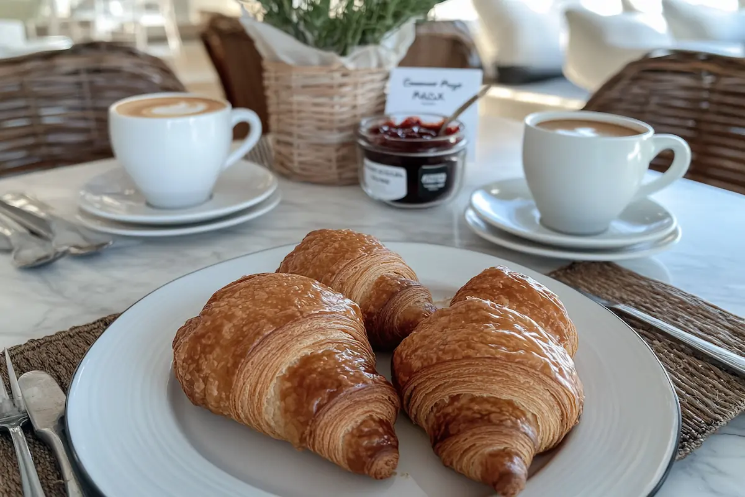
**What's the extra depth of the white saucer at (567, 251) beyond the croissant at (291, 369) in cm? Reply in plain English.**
The additional distance from the camera to the white saucer at (567, 251), beyond the croissant at (291, 369), is 17.3 cm.

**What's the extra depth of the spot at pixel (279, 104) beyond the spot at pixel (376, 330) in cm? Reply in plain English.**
The additional distance from the camera to the spot at pixel (279, 104), beyond the spot at pixel (376, 330), is 25.0 cm.

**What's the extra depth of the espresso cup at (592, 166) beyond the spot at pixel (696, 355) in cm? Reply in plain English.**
The additional distance from the camera to the espresso cup at (592, 166), beyond the spot at pixel (696, 355), is 10.8 cm.

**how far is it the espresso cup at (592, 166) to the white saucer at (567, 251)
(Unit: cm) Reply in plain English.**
The straight-line distance between the espresso cup at (592, 166) and the white saucer at (567, 251) is 6.3 cm.

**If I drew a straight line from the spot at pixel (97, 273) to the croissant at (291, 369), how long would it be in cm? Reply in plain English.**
Measured point to point, the spot at pixel (97, 273) and the croissant at (291, 369) are 22.4 cm apart.

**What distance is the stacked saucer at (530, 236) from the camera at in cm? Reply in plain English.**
The distance from the camera to the stacked saucer at (530, 236) is 63.2 cm.

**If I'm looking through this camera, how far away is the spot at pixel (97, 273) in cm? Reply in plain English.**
The spot at pixel (97, 273) is at a depth of 62.0 cm.

